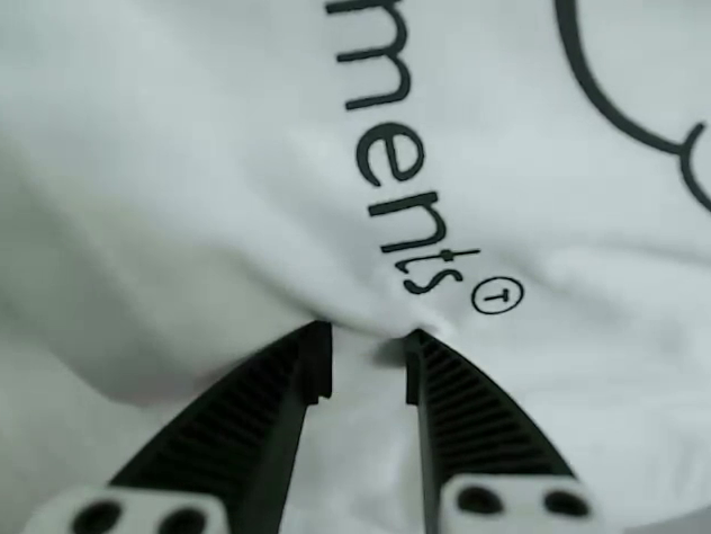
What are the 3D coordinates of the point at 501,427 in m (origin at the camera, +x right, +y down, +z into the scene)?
(0.026, 0.029, 0.091)

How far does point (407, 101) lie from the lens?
0.100 metres

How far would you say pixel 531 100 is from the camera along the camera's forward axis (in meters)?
0.103

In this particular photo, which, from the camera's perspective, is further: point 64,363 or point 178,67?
point 64,363

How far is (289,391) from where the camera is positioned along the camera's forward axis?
10.5 centimetres

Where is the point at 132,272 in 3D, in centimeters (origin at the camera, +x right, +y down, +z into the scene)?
(-4.9, 0.1, 11.1)

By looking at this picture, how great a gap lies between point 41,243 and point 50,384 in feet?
0.142

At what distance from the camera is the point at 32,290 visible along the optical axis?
113 mm

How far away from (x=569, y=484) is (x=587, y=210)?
0.211ft

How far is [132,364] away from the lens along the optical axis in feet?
0.417

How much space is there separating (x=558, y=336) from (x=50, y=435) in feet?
0.469

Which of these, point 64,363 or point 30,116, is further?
point 64,363

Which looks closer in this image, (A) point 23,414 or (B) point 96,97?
(B) point 96,97

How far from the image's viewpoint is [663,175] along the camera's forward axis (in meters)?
0.115

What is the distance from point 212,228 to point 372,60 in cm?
4.7

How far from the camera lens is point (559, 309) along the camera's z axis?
0.443ft

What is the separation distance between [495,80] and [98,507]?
99 millimetres

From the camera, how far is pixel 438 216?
115 mm

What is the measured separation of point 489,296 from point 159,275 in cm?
8.0

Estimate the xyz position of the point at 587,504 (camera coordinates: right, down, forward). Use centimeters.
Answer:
(3.3, 3.4, 7.3)

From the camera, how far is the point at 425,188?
0.364ft
